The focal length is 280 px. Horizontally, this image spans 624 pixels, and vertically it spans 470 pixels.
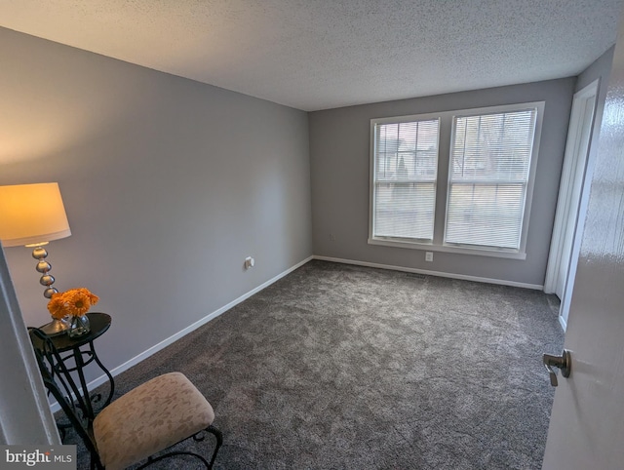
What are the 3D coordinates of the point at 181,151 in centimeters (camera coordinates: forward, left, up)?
(257, 118, 76)

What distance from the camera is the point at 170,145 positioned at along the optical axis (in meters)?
2.47

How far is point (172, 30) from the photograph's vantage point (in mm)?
1729

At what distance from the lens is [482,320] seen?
2.84 metres

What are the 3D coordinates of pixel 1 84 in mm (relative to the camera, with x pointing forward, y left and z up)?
(1589, 1745, 846)

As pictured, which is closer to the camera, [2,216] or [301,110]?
[2,216]

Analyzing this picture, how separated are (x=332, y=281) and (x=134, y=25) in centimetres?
325

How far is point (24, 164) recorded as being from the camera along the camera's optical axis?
1.70 metres

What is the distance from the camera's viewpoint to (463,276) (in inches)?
150

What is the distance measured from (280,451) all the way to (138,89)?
2.71m

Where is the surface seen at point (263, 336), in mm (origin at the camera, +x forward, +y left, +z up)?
(2680, 457, -965)

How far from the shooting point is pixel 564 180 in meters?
3.02

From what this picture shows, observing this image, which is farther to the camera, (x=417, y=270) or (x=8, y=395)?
(x=417, y=270)

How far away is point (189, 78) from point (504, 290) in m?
4.15

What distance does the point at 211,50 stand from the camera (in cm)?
203

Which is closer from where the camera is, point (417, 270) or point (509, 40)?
point (509, 40)

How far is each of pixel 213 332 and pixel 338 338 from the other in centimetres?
122

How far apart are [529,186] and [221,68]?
348 centimetres

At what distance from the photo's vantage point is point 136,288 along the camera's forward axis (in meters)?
2.31

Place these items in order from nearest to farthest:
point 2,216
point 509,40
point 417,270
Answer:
point 2,216, point 509,40, point 417,270

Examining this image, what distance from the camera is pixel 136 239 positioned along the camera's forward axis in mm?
2289

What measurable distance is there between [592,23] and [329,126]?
2942mm

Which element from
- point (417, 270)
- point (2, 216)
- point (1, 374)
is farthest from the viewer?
point (417, 270)
